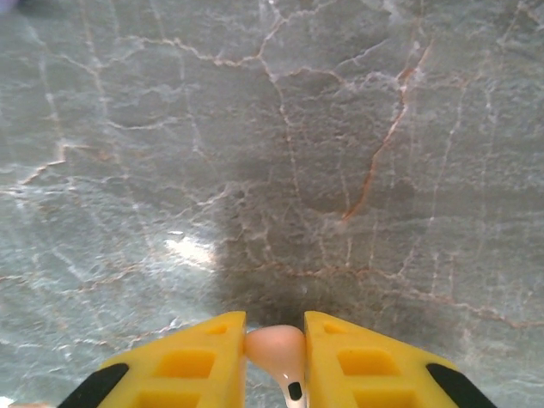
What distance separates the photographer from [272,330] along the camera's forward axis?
0.288 ft

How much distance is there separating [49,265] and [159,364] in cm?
6.1

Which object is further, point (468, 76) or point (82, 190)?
point (82, 190)

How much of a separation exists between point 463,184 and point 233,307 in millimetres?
69

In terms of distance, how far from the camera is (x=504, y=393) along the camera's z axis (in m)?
0.09

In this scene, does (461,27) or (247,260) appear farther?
(247,260)

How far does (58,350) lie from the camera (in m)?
0.12

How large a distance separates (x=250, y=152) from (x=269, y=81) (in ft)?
0.06

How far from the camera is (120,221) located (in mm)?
94

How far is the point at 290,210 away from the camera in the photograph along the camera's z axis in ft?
0.28

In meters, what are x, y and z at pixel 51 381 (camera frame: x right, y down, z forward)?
(-0.079, 0.064, 0.121)

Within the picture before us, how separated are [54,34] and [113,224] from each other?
0.05 metres

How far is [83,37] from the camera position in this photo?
0.08 meters

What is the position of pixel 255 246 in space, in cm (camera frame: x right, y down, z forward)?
(-0.4, 1.2, 9.1)

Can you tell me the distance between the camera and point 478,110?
0.07 metres

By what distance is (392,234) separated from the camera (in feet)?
0.28

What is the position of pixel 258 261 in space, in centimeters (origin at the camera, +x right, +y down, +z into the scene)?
(-0.4, 1.6, 9.2)

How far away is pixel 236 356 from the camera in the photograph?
0.221 ft

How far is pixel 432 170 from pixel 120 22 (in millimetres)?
80

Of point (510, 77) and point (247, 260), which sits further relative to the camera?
point (247, 260)

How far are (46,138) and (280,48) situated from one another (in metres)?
0.07
